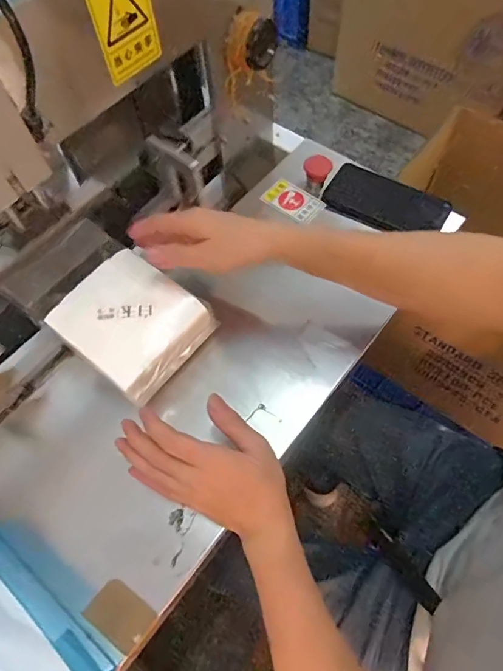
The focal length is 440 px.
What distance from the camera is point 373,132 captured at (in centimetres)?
171.6

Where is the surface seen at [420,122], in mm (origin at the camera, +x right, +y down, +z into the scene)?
(682, -861, 1767)

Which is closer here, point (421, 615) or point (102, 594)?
point (102, 594)

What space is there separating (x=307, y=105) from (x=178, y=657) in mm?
1802

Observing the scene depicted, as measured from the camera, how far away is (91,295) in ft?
1.460

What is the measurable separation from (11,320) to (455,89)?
168.6cm

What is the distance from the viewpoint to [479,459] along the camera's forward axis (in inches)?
23.24

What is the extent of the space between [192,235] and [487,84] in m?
1.645

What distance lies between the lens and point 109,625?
1.232 ft

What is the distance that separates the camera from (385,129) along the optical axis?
1.778 m

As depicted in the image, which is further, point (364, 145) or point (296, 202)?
point (364, 145)

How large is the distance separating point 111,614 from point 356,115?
6.145 feet

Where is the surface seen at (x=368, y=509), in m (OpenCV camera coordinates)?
(0.160, 0.237, 0.597)

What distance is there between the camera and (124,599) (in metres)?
0.392

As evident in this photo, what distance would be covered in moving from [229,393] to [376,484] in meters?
0.283

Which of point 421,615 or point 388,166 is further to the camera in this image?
point 388,166

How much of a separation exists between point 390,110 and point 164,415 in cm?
181.2

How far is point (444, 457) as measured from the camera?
0.603 meters

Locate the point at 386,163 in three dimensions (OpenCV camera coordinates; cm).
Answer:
(52.7, -67.2, 170.5)

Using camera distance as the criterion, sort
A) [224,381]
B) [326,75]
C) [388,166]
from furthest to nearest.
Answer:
[326,75] > [388,166] > [224,381]

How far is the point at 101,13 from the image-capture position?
34.5cm

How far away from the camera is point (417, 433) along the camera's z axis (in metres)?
0.628

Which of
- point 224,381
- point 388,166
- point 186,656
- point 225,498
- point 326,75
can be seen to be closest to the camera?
point 225,498
